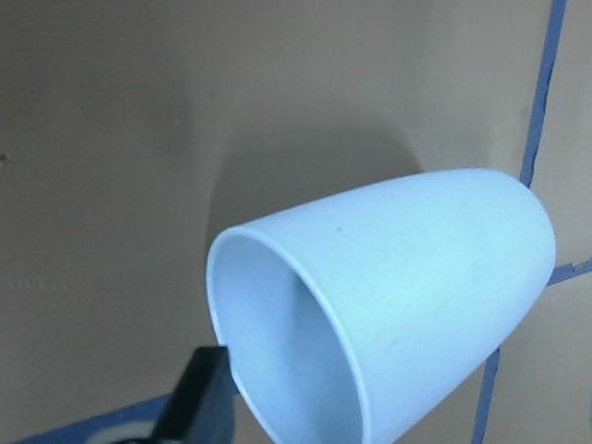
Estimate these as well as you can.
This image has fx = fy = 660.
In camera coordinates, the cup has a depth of 16.9 cm.
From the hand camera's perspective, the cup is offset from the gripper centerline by 1.1 cm up.
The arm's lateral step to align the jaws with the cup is 1.3 cm left.
